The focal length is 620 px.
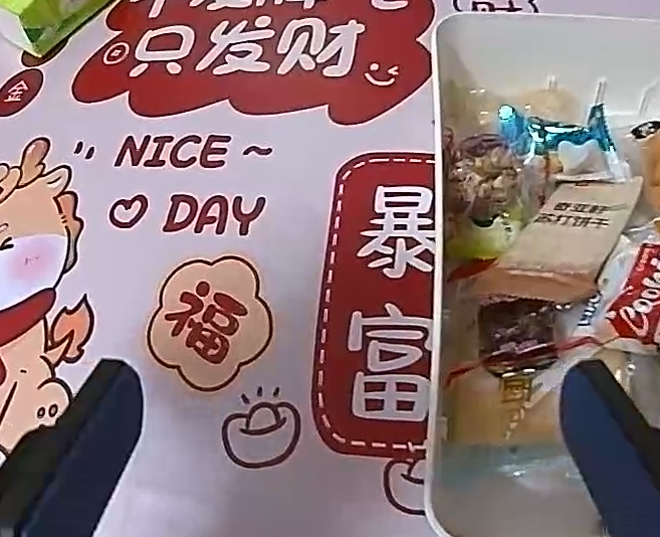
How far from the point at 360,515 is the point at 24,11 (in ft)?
1.670

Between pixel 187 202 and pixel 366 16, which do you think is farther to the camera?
pixel 366 16

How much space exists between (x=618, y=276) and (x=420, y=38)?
284 mm

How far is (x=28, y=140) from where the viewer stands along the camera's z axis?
47.8cm

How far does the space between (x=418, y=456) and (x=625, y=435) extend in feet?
0.778

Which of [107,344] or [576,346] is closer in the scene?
[576,346]

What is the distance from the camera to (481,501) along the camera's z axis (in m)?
0.297

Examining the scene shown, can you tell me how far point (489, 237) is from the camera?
348mm

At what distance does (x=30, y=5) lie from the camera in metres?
0.491

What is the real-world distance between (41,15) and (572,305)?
52.2 centimetres

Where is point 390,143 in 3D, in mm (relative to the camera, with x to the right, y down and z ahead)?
(43, -88, 428)

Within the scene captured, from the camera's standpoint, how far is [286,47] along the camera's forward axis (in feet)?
1.623

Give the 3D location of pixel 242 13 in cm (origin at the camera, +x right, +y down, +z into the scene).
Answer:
(-8.2, -23.3, 52.7)

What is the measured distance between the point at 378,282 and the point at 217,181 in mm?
140

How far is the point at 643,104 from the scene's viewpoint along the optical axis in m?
0.394

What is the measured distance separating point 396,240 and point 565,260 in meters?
0.118

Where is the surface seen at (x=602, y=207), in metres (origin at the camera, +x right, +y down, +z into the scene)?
(0.155, -0.032, 0.326)

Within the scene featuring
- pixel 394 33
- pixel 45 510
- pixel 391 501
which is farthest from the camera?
pixel 394 33

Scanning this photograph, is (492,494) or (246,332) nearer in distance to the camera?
(492,494)

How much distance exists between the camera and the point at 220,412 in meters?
0.343

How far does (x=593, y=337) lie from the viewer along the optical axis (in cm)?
27.8

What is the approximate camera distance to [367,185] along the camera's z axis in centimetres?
41.2

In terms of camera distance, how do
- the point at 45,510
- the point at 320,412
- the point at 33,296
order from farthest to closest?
the point at 33,296 → the point at 320,412 → the point at 45,510
